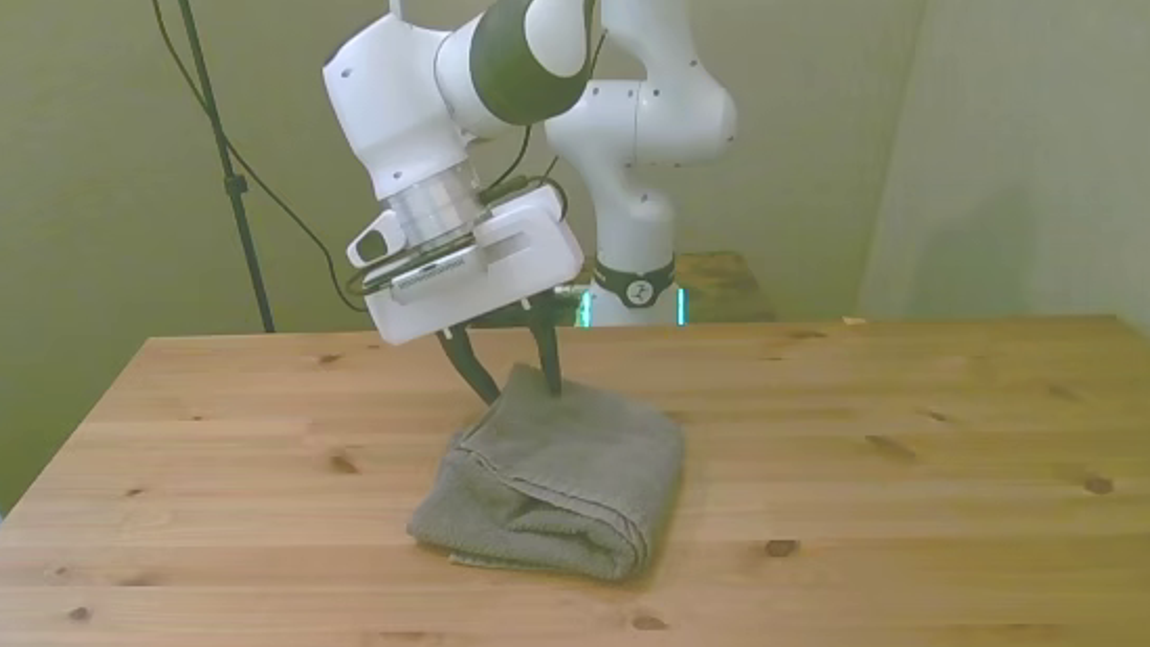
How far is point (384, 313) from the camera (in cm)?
75.4
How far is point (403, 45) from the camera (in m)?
0.655
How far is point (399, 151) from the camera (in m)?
0.664
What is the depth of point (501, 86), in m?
0.632
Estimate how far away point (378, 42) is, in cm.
64.4
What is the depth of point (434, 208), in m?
0.675
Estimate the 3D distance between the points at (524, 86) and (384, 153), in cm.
12.5
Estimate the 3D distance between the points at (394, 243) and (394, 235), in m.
0.008
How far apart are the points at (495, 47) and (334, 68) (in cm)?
13.1
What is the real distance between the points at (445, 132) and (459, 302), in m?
0.144
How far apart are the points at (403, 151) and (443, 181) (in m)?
0.039
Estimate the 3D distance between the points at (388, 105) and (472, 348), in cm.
23.0
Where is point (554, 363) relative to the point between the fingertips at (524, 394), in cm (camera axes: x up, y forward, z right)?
2.9, -2.7, 2.6
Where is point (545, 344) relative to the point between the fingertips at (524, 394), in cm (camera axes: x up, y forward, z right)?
4.5, -4.0, 1.8
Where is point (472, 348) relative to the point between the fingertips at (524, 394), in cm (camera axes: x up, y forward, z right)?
4.3, -0.2, -4.9
